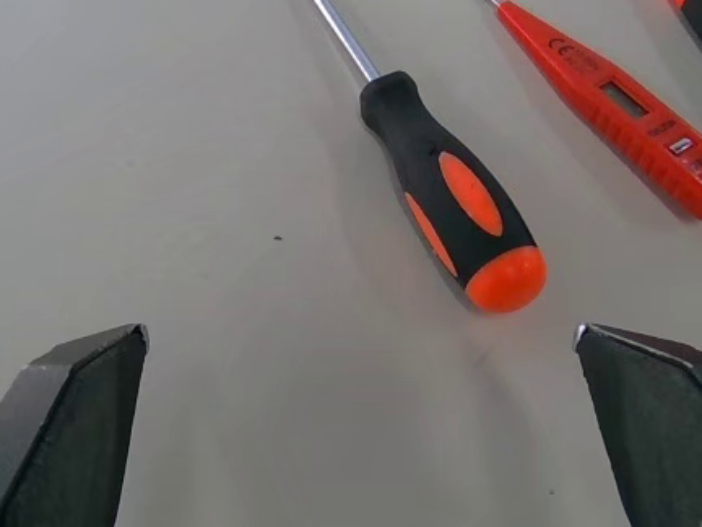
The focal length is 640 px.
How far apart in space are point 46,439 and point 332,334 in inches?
3.79

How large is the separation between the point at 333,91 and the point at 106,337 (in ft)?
0.417

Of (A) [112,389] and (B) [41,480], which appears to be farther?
(A) [112,389]

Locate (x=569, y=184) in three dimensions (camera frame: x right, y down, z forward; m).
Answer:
(0.062, -0.022, 0.189)

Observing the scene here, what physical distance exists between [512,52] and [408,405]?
12.8 centimetres

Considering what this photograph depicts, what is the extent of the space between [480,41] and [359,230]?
0.086 meters

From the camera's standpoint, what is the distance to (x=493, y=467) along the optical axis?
14.1 centimetres

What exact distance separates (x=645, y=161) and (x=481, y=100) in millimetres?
51

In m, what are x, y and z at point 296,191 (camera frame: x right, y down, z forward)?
(-0.015, -0.020, 0.178)

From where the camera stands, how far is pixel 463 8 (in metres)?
0.225

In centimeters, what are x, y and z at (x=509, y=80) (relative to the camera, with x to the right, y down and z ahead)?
(4.9, -5.7, 20.9)

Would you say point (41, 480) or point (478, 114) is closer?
point (41, 480)

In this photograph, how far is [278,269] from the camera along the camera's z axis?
0.164 metres

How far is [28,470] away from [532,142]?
17.1 cm

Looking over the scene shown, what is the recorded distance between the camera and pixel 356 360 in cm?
15.3

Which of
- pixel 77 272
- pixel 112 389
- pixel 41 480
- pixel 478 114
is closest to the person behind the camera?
pixel 41 480

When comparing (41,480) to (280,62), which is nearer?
(41,480)

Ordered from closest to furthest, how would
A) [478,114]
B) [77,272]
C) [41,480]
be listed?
1. [41,480]
2. [77,272]
3. [478,114]

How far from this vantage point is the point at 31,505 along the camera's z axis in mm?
60

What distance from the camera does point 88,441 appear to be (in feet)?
0.245

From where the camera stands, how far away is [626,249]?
178 mm

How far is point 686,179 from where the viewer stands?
18.3 cm

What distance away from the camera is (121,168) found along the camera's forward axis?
0.173 m
